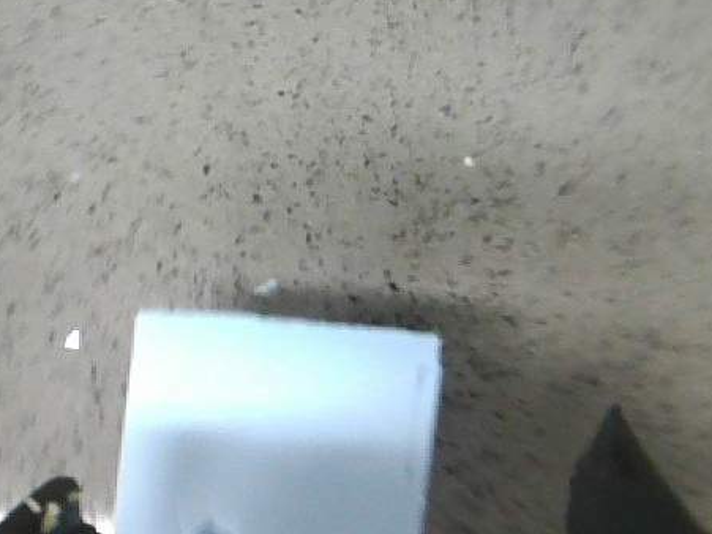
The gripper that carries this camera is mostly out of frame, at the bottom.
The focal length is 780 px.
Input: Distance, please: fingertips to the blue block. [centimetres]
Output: 3.2 centimetres
